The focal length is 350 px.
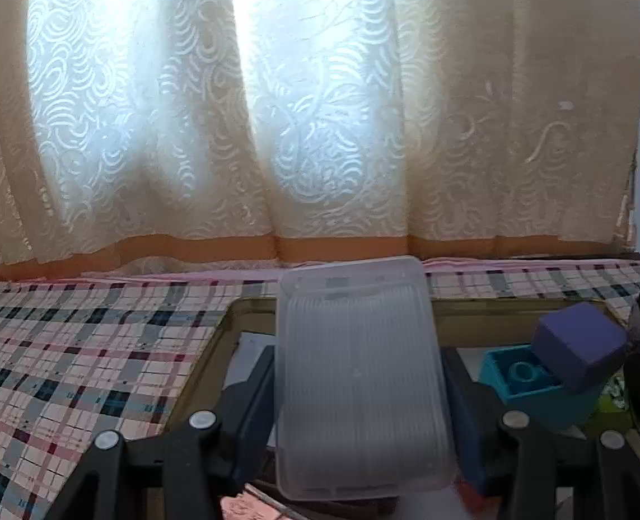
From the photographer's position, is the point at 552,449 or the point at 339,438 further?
the point at 339,438

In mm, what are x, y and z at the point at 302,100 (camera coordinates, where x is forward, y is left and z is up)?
(285, 19, 143)

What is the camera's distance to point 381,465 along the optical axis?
8.4cm

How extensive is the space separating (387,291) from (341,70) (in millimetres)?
231

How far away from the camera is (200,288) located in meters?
0.342

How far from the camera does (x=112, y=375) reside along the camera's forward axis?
9.28 inches

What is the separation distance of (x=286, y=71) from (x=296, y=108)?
0.037 metres

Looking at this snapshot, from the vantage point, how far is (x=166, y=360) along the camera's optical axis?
25.3 centimetres

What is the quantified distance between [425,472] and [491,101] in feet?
1.066

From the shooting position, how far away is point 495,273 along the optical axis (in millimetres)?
333

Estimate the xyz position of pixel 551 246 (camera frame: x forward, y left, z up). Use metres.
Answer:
(0.363, -0.293, 0.019)

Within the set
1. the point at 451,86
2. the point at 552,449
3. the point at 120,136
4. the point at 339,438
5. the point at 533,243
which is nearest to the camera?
the point at 552,449

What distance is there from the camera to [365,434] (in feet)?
0.294

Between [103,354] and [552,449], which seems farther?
[103,354]

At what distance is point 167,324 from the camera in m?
0.294

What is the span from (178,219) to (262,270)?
11.4 cm

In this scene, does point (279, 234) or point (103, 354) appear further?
point (279, 234)

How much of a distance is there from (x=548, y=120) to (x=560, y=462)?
1.141 ft

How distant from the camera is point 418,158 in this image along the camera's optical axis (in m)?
0.322

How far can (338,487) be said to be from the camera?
0.084 m

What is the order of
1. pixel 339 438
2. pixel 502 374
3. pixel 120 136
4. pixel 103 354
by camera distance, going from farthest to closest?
pixel 120 136 → pixel 103 354 → pixel 502 374 → pixel 339 438

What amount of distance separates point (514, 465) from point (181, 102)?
0.346 m

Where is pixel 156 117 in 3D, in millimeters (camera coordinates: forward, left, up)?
(306, 173, 147)
